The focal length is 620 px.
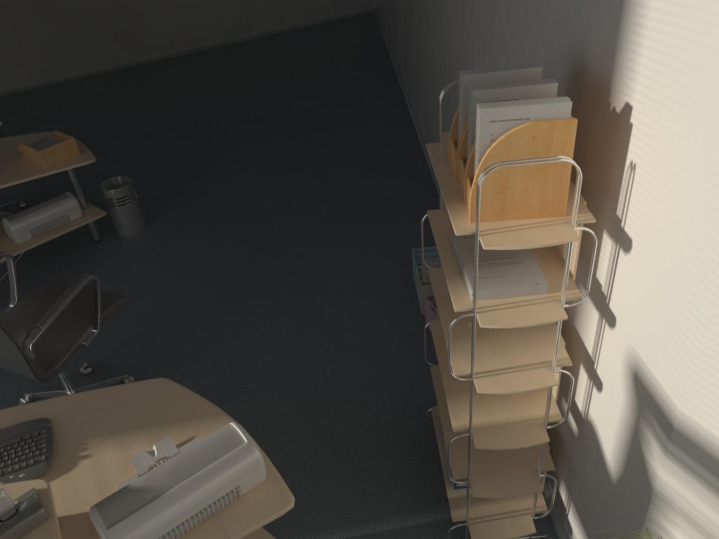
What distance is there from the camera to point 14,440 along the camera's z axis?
6.36ft

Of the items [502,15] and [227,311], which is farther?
[227,311]

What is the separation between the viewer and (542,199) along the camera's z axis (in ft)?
5.10

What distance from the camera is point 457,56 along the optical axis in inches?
137

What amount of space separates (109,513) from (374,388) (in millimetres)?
1633

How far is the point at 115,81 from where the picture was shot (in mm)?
7421

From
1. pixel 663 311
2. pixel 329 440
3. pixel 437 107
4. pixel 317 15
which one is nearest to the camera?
pixel 663 311

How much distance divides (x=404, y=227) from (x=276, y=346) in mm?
1345

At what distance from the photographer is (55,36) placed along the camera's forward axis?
7317 millimetres

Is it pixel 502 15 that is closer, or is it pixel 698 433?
pixel 698 433

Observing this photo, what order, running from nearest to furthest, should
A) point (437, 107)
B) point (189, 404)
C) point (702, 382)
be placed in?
point (702, 382) → point (189, 404) → point (437, 107)

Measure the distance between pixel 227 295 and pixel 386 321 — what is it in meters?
1.00

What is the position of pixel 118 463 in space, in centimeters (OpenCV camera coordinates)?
(-72, 58, 187)

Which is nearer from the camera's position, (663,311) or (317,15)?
(663,311)

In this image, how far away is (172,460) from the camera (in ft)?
5.50

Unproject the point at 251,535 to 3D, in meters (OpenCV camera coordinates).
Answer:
(-0.37, 0.91, 2.13)

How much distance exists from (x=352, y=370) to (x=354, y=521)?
843 mm

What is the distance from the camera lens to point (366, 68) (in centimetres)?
705

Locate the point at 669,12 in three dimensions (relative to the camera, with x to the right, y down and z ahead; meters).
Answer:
(0.62, -0.52, 1.25)

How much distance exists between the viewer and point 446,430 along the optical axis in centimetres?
230

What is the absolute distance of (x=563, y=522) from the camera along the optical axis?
235cm

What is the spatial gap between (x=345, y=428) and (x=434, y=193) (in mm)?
2237

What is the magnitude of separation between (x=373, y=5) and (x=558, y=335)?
851 cm
